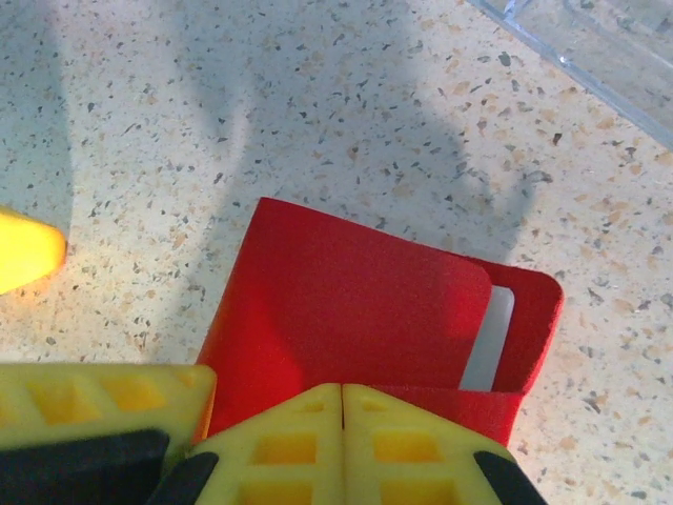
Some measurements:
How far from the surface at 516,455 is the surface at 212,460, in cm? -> 7.3
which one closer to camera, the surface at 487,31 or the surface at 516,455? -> surface at 516,455
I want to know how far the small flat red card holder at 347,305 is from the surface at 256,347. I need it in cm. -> 2.8
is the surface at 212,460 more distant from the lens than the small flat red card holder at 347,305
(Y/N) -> N
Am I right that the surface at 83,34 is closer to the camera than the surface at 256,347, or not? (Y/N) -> N
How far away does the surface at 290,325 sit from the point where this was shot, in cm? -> 11.0
